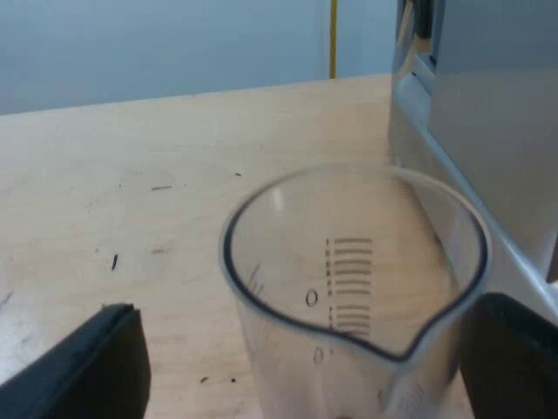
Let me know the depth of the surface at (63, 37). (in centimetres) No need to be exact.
75cm
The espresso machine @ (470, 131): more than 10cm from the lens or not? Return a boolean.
true
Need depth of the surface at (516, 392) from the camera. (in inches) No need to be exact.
4in
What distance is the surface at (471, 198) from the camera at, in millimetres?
221mm
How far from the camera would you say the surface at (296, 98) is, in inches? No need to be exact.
17in
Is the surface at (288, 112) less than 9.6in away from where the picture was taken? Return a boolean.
false
